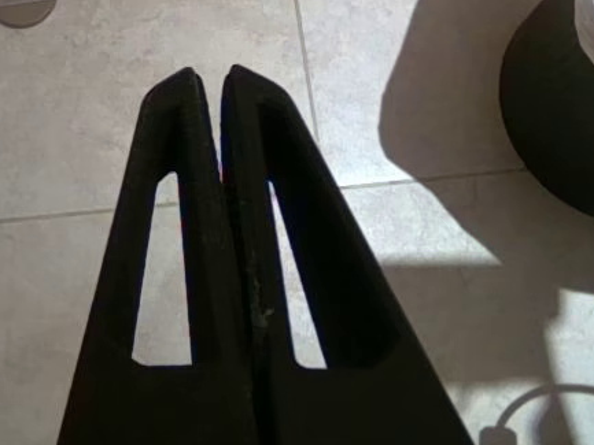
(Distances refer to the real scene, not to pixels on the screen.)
Compute the norm of the vector from the spot at pixel [572, 427] to the spot at pixel [146, 14]. Tell me briefly.
450 mm
Compute the depth of the spot at pixel [146, 14] in camera coordinates. Answer in a sentence.
It's roughly 700 mm from the lens.
What distance is the spot at pixel [56, 221] from the camera at? Tell me briefly.
Looks like 658 mm.
Can you measure the spot at pixel [56, 221] to the spot at pixel [48, 159]? Answer in a sentence.
The distance is about 49 mm.
How far does the spot at pixel [572, 427] lie from the point of view of this shot? Tell me briefly.
711 mm from the camera.
